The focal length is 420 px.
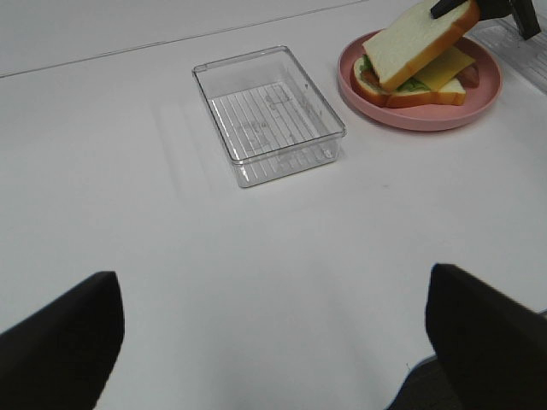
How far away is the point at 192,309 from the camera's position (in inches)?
14.97

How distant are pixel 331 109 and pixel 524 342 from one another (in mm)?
418

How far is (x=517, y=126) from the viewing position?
52.3 cm

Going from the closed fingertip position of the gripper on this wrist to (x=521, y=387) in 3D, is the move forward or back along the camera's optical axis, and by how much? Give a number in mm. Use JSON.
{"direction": "back", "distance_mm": 40}

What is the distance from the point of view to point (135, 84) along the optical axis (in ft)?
1.997

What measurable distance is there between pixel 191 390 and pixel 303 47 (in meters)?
0.510

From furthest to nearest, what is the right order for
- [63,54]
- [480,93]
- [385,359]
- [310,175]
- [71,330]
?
1. [63,54]
2. [480,93]
3. [310,175]
4. [385,359]
5. [71,330]

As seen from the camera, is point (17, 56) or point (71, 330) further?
point (17, 56)

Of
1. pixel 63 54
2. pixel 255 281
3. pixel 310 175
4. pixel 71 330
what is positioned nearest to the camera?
pixel 71 330

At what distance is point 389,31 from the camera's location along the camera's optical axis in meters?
0.561

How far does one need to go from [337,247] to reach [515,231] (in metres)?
0.179

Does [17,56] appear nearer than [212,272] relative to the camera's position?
No

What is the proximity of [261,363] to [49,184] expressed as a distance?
32.1 cm

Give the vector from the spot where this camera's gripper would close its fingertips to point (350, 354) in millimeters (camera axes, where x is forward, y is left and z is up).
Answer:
(229, -65, -107)

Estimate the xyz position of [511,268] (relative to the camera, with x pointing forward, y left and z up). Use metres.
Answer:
(0.396, -0.223, -0.077)

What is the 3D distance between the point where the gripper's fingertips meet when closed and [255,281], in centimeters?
28.2

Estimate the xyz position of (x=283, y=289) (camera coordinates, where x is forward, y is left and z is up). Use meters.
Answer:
(0.390, -0.010, -0.095)

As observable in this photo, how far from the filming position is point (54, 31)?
0.718m

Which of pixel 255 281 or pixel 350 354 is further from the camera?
pixel 255 281

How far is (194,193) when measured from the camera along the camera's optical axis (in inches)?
18.54

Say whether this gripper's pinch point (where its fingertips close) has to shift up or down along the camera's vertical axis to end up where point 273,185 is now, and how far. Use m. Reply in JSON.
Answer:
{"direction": "up", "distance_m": 0.032}

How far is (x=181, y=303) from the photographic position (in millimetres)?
384

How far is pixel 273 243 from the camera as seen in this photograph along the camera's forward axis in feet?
1.391

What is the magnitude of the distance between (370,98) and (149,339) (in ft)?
1.260

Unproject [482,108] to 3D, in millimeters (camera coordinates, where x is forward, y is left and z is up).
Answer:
(510, -252, 94)

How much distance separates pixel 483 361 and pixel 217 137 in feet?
1.519

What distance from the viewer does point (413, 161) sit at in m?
0.493
